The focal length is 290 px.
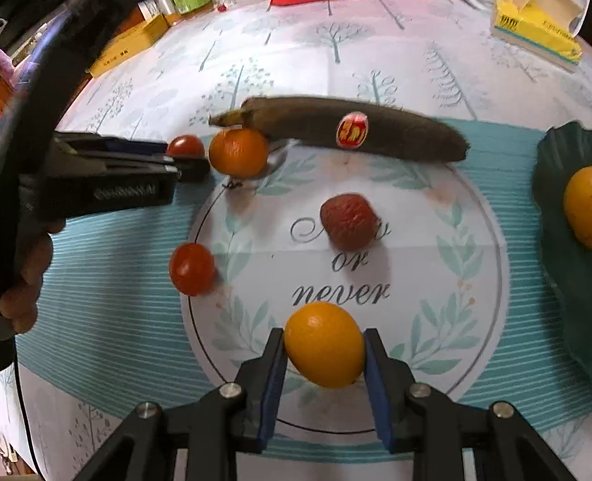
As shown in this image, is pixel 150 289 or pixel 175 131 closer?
pixel 150 289

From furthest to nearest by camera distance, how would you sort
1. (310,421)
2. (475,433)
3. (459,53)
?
(459,53) → (310,421) → (475,433)

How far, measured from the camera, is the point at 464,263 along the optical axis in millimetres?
140

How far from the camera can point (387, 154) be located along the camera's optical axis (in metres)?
0.175

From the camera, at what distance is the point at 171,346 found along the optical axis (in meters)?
0.156

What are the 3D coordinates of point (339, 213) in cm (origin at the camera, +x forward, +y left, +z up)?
(14.1, -2.1, 1.3)

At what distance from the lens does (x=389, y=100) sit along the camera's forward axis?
204mm

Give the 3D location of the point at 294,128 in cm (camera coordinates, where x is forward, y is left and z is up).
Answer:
(16.9, 0.2, 7.0)

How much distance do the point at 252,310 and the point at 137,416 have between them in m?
0.097

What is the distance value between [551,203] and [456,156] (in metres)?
0.071

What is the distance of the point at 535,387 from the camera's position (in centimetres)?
10.0

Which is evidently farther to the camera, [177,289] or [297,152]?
[297,152]

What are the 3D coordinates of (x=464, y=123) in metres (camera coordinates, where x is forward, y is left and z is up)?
(0.182, -0.129, 0.096)

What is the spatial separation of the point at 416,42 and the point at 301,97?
198mm

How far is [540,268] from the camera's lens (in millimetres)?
126

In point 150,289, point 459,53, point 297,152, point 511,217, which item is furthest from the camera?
point 459,53

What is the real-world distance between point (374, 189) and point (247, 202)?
83 mm

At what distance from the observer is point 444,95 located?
198 mm

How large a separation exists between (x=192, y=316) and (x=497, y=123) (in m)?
0.269

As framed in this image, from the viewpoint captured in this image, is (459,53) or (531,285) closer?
(531,285)

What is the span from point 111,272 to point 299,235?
0.155 meters

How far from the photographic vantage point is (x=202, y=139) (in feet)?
0.744

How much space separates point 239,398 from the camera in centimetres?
7.5
